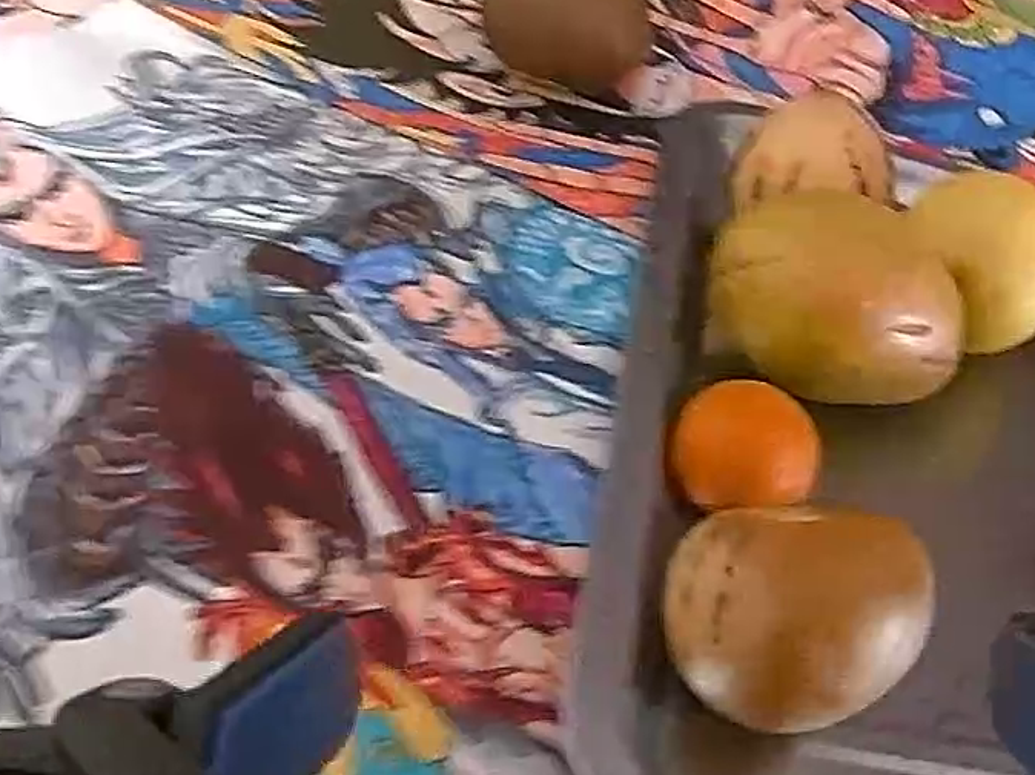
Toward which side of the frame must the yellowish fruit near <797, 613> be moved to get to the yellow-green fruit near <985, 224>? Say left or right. right
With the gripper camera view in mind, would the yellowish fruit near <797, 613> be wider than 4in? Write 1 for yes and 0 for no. 0
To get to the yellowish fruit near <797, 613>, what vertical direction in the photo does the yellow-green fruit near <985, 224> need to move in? down
